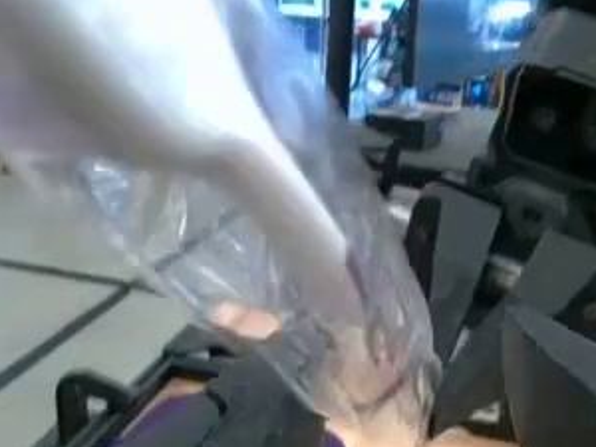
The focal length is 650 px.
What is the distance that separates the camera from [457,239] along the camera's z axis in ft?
0.69

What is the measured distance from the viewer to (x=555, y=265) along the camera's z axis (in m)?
0.20

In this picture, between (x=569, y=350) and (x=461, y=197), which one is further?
(x=461, y=197)

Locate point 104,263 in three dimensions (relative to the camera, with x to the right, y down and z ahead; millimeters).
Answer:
(-903, 187, 3112)

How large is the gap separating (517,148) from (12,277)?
3042 mm

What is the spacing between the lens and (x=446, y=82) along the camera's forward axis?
1.01 m

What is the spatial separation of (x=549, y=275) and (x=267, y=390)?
0.14 meters

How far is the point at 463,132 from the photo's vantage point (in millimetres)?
1188

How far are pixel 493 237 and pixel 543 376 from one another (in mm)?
131

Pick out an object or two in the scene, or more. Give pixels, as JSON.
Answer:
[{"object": "wrapper", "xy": [304, 231]}]

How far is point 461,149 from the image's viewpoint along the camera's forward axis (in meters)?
1.08

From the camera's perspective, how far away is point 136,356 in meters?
2.35

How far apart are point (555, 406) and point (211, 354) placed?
0.63 m

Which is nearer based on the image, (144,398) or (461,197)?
(461,197)

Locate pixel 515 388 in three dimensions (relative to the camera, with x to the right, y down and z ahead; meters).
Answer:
(0.034, 0.025, 0.097)

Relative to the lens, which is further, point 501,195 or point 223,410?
point 501,195

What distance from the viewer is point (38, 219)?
363.3cm

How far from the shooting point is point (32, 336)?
2.46 meters
